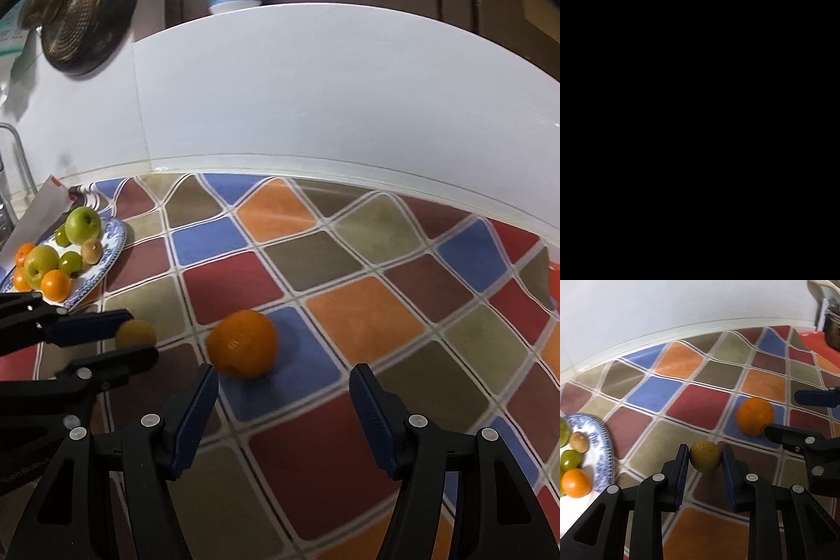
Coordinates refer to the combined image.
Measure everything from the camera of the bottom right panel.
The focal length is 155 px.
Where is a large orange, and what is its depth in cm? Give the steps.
Position in the image: (754, 415)
Endpoints: (740, 430), (766, 400)
Size in pixels = sqrt((766 - 740)^2 + (430 - 400)^2) = 40 px
Real size ≈ 4.1 cm
Depth = focal length * real size / size in pixels = 155 * 4.1 / 40 = 15.9 cm
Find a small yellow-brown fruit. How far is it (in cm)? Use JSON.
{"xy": [705, 455], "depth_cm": 11.2}
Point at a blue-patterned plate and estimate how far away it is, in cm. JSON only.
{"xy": [605, 439], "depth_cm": 15.1}
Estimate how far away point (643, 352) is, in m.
0.237
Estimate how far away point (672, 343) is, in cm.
24.8
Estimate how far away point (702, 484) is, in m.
0.130
